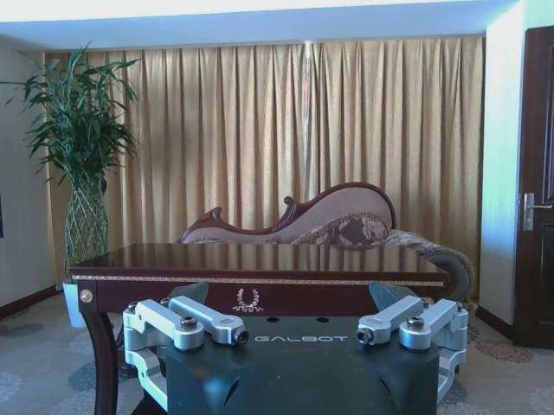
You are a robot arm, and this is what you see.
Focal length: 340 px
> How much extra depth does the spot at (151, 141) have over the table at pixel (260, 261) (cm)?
approx. 208cm
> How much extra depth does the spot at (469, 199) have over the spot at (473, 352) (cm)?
approx. 96cm
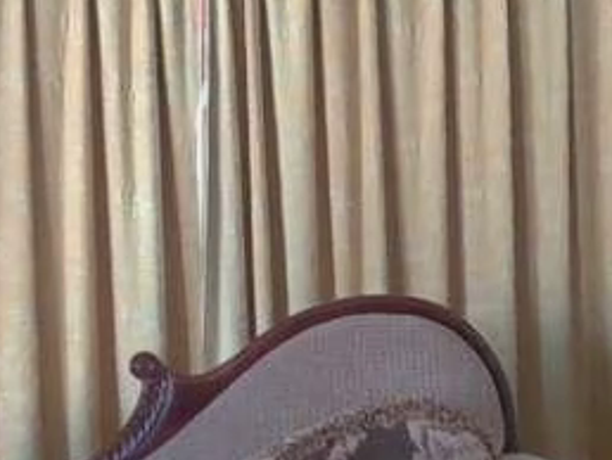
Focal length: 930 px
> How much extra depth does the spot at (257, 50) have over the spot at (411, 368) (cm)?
approx. 66cm
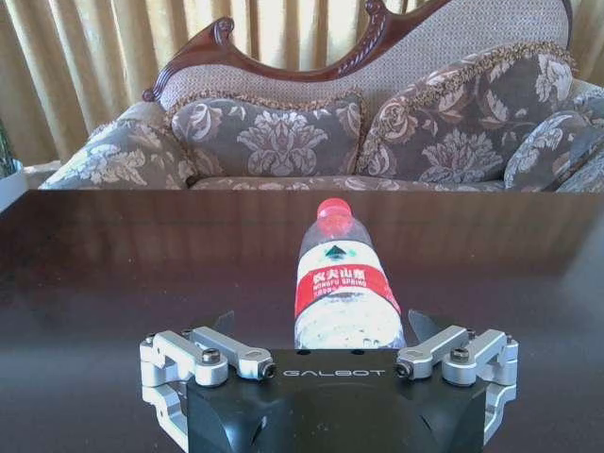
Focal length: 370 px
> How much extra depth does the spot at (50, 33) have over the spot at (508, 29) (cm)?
approx. 45cm
